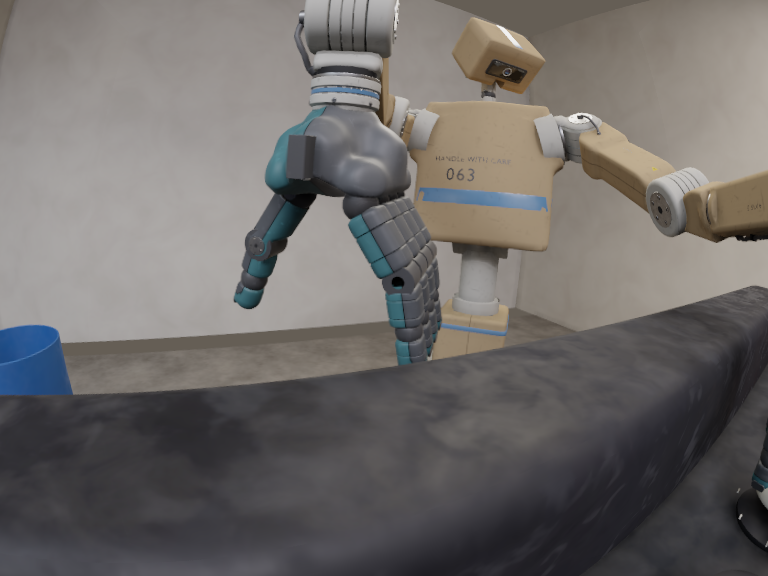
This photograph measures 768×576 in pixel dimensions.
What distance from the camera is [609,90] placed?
2.710m

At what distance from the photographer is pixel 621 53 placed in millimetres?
2487

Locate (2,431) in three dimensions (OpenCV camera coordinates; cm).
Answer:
(-19.9, 7.5, 11.3)

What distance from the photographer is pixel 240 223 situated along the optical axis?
2762mm

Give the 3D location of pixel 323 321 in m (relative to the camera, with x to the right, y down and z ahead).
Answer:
(-0.525, 0.291, 3.237)

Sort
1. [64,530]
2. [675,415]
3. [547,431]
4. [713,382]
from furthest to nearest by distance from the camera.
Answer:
1. [713,382]
2. [675,415]
3. [547,431]
4. [64,530]

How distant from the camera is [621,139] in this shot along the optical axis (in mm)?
637

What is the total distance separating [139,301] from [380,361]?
6.361 feet

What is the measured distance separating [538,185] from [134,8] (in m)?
3.261

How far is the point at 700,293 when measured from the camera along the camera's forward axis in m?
2.175

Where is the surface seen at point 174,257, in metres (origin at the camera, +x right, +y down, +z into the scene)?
(-1.613, -0.235, 2.595)

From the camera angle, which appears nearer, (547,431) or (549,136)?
(547,431)

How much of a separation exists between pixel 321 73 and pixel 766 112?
3.161 meters

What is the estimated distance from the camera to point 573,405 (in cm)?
20.0

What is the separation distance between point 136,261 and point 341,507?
9.911 feet

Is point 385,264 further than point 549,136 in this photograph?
No

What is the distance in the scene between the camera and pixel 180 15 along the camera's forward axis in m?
2.123

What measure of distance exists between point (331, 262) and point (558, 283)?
2266mm

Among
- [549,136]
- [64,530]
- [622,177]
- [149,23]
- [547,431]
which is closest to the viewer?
[64,530]

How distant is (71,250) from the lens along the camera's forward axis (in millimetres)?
2205

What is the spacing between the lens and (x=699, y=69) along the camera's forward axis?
185.8cm

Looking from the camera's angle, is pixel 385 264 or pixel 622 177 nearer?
pixel 385 264

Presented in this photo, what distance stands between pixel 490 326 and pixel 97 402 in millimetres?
837
